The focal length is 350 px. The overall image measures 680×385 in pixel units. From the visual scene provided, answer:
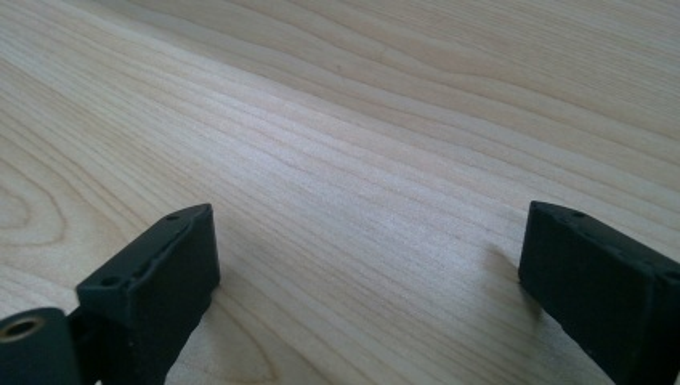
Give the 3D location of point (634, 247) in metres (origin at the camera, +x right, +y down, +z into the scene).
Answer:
(0.055, 0.010, 0.065)

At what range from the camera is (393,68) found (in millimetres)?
158

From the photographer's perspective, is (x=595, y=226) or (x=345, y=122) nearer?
(x=595, y=226)

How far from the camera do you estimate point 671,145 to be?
5.46 inches

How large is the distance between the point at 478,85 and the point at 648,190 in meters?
0.075

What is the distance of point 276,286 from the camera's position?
0.114m

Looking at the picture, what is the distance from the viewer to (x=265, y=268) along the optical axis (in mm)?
116

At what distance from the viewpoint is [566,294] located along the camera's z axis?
0.250ft

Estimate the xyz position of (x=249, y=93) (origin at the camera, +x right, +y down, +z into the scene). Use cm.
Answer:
(-3.9, -4.3, 15.1)

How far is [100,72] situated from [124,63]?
0.43 inches

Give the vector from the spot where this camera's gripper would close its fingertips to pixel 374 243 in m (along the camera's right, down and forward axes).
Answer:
(0.003, 0.011, 0.008)

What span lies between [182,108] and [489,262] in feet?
0.442

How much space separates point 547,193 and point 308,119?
3.80 inches

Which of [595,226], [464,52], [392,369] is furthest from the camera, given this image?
[464,52]

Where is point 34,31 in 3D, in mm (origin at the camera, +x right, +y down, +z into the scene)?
(-148, -78, 169)

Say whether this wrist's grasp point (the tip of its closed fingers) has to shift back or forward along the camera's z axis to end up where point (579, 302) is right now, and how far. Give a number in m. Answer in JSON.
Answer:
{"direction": "back", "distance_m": 0.040}

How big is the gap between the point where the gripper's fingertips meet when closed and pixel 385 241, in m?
0.015

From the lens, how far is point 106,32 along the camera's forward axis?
6.63 inches

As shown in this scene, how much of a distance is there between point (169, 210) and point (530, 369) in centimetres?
12.9

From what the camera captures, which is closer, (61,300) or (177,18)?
(61,300)

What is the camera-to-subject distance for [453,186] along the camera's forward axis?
0.131m

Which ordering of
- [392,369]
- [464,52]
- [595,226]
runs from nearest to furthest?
[595,226]
[392,369]
[464,52]

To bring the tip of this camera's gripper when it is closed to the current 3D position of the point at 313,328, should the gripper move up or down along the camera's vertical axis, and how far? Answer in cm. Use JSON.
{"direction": "down", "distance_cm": 3.6}

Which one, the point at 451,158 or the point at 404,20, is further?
the point at 404,20

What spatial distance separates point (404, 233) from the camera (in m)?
0.122

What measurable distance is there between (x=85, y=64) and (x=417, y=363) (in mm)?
186

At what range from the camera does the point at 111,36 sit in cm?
16.8
